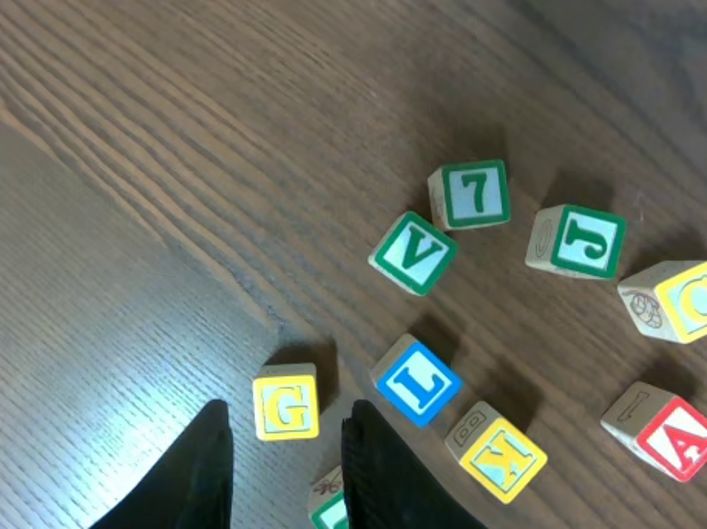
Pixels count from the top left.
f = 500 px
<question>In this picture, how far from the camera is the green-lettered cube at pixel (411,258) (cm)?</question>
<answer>~23.8cm</answer>
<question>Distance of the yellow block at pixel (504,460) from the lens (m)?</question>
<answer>~0.232m</answer>
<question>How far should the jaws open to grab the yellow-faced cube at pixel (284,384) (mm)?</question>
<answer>~30mm</answer>
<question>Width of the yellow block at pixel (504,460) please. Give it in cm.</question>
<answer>~3.1cm</answer>
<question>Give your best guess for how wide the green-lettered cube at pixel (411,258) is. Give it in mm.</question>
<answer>~31mm</answer>
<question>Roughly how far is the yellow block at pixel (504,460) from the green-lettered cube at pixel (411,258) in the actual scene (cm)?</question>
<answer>~10.3cm</answer>
